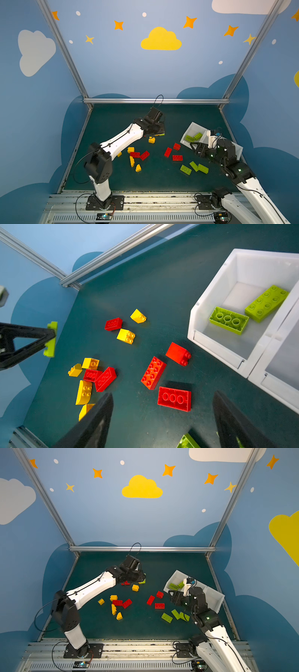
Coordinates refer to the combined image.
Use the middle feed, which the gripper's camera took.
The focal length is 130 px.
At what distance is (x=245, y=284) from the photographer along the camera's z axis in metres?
0.257

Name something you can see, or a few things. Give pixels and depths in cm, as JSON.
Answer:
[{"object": "red brick", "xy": [173, 398], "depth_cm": 25.8}, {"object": "end bin", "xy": [218, 348], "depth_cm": 21.5}]

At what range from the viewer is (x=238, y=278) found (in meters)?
0.257

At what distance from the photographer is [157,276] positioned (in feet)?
1.443

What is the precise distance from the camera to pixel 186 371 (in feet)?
0.908

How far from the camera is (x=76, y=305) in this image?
0.748m

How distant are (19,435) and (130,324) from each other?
0.627m

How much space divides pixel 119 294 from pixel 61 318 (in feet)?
1.466

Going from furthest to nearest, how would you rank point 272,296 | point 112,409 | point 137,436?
point 137,436 → point 272,296 → point 112,409

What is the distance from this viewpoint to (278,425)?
0.178 metres

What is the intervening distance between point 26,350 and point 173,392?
0.276m

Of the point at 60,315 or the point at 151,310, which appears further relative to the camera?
the point at 60,315

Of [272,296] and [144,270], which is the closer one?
[272,296]

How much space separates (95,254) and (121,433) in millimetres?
694

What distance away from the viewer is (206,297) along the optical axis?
0.222 meters

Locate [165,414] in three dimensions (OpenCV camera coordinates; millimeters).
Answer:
(35, 153, 273)

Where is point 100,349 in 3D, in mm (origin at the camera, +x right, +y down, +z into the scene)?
(-174, 46, 474)

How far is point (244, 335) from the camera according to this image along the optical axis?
0.760ft
